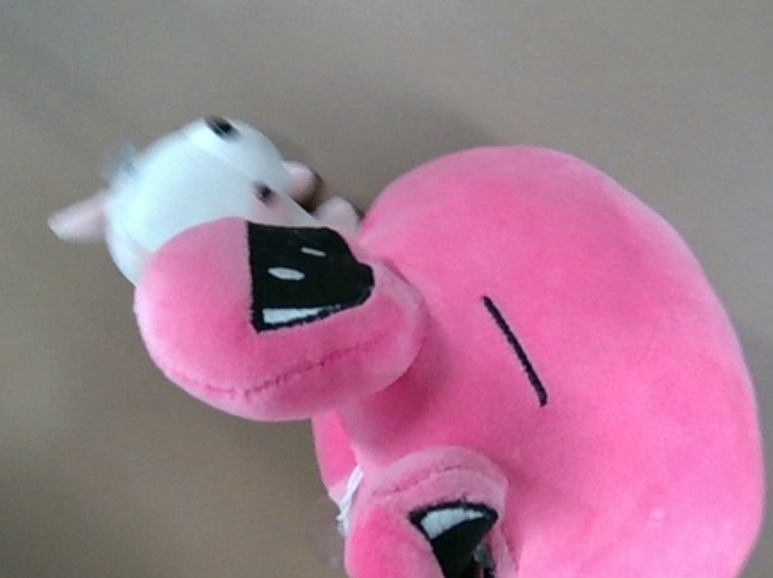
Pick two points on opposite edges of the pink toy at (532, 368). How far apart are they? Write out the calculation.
Physical size ≈ 12.3 cm
Edge pixels: (331, 492), (699, 266)
Apparent size = sqrt((699 - 331)^2 + (492 - 266)^2) = 432 px
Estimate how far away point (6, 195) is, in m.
0.60
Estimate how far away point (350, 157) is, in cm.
50.6
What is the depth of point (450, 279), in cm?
17.6
